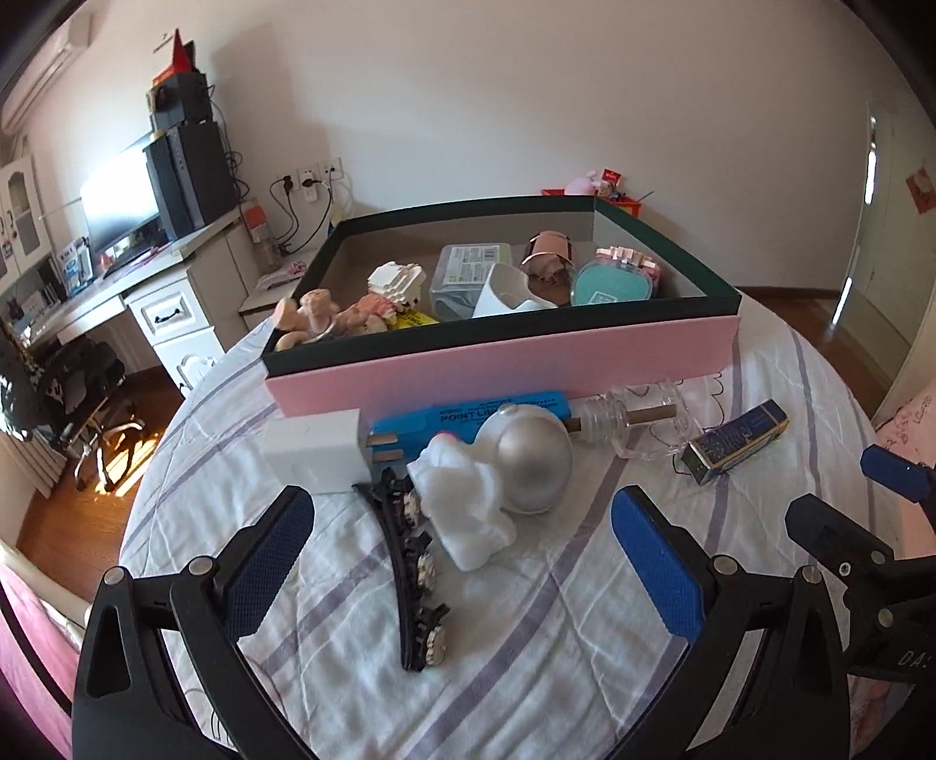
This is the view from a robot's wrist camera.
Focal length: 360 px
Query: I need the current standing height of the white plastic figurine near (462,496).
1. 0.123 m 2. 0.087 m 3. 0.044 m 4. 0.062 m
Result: 3
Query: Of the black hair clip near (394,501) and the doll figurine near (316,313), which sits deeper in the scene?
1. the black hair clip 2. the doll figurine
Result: 2
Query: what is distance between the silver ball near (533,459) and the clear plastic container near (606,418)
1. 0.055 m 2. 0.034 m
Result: 1
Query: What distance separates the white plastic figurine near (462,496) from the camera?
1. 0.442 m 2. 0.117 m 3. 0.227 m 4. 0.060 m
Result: 2
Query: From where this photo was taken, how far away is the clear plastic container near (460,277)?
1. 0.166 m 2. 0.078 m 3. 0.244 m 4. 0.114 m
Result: 3
